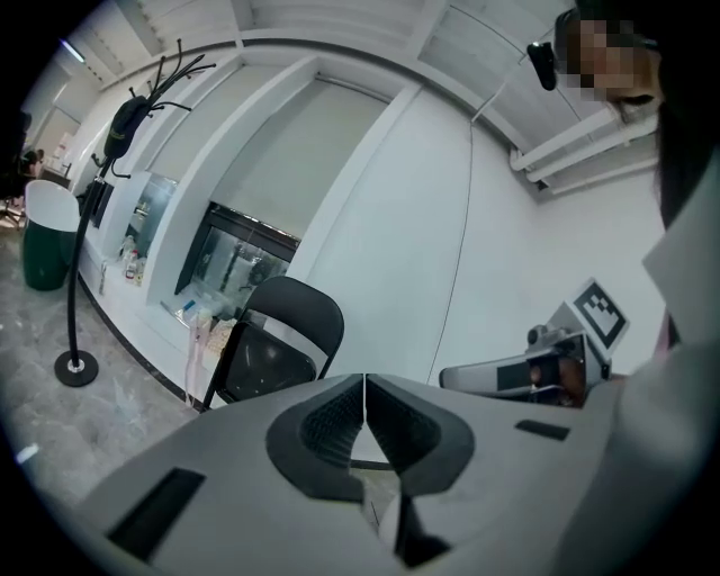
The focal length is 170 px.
Could you tell me how far apart point (269, 320) and point (371, 171) really are in centimetres? Roughly is fine. Don't use digits.
Answer: ninety-two centimetres
Could you tell me how far apart point (493, 217) and point (379, 169) really are in centimetres? Roughly is fine. Don't use digits.
Answer: eighty-two centimetres
Could you tell me how far apart point (330, 290) and point (457, 261) really are in centimetres? Roughly is fine. Don't use digits.
Answer: seventy-two centimetres
Looking at this photo, what's the depth of point (379, 169) in centimetres? Roughly is fine. Don't use digits.
Answer: eighty-one centimetres
Does point (371, 171) or point (493, 217) sit farther from the camera?
Answer: point (493, 217)
How far away does point (519, 240) sit from the point where this was shot in centimetres? Roughly is fine. Don't use digits.
Answer: one hundred centimetres
